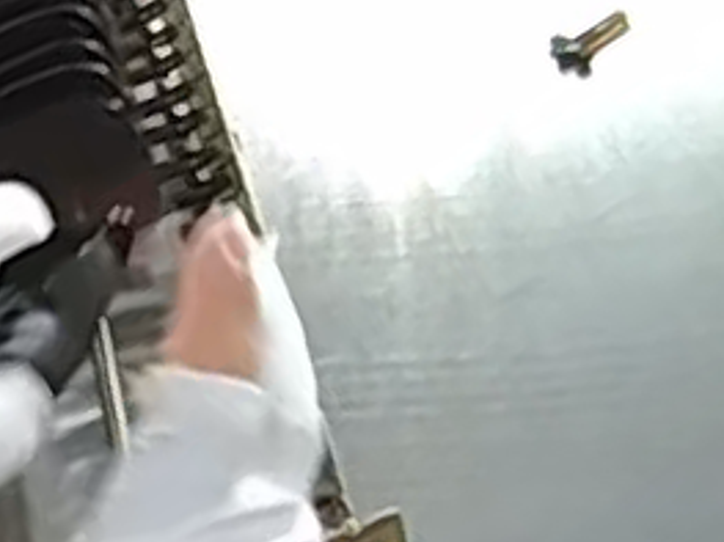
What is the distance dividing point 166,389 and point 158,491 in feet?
0.061

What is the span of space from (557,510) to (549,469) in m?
0.013

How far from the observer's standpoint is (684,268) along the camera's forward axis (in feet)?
1.600

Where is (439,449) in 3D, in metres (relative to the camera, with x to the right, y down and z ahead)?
(0.021, 0.048, 0.452)

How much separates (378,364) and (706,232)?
0.108 m

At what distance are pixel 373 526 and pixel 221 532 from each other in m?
0.081

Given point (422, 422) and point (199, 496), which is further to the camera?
point (422, 422)

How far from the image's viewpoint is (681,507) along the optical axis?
440mm

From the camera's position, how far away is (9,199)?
32.7 centimetres

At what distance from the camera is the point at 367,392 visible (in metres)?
0.463

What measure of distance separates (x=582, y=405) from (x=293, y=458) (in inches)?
6.39

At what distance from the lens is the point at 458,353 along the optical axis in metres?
0.472

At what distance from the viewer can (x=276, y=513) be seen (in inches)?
12.07

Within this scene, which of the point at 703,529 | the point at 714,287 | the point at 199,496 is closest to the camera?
the point at 199,496

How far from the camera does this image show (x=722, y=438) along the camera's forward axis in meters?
0.452

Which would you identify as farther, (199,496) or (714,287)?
(714,287)

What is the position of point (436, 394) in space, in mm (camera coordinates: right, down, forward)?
(20, 35, 464)

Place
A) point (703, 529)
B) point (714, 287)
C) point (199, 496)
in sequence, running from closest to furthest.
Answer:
1. point (199, 496)
2. point (703, 529)
3. point (714, 287)

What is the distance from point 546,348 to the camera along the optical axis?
0.473 meters

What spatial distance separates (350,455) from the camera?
449 mm

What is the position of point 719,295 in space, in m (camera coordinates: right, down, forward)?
(0.102, 0.007, 0.480)

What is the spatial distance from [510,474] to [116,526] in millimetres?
180
